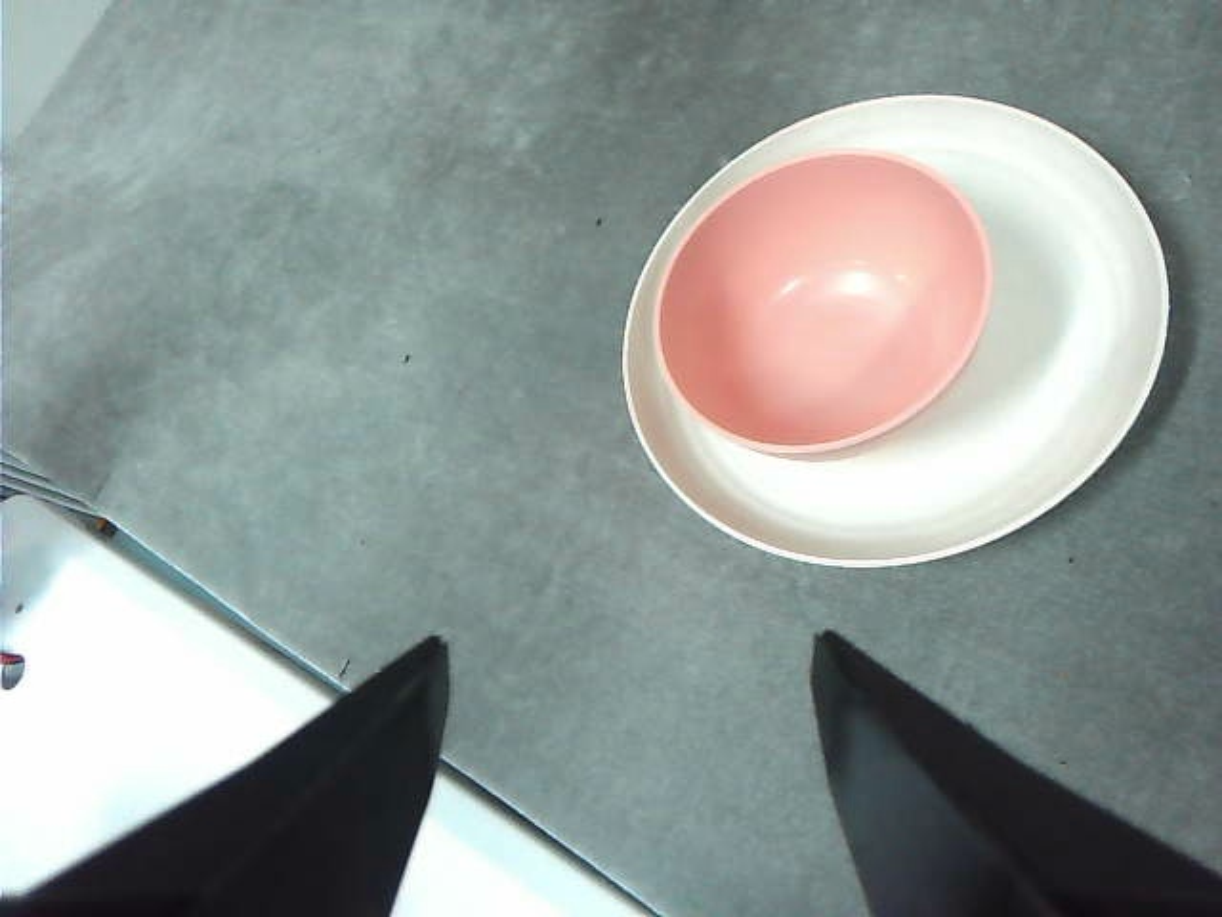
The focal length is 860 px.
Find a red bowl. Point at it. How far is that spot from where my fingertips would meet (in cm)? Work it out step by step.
Where the fingertips would meet: at (633, 662), depth ~ 12.3 cm
Red bowl: at (825, 304), depth ~ 37.4 cm
Forward = object depth - fingertip depth = 37.4 - 12.3 = 25.1 cm
Right of the fingertips ~ 8.6 cm
Down from the fingertips ~ -9.5 cm
Total distance = sqrt(forward**2 + right**2 + down**2) = sqrt(25.1**2 + 8.6**2 + (-9.5)**2) = 28.2 cm
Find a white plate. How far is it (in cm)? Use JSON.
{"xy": [1070, 365], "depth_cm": 32.2}
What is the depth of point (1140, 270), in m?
0.306
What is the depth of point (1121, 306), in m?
0.311
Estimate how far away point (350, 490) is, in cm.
43.5
